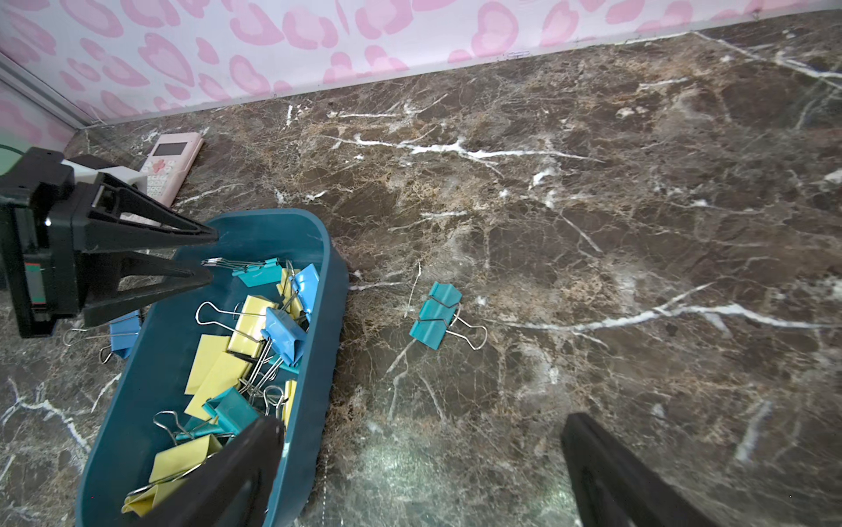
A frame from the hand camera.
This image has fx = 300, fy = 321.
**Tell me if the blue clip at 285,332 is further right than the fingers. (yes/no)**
No.

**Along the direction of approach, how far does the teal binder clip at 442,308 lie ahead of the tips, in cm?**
Approx. 14.3 cm.

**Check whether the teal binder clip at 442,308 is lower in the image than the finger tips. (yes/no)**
No.

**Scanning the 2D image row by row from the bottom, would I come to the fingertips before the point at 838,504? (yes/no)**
No.

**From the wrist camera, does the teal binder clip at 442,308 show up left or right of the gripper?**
Right.

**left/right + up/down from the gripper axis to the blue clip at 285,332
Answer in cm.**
Left: 11.3 cm, then down: 7.1 cm.

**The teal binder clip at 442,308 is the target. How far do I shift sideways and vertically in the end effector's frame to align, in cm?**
Right: 1.9 cm, then down: 5.3 cm.

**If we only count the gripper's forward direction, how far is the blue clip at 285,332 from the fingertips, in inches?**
Approx. 5.3 in.

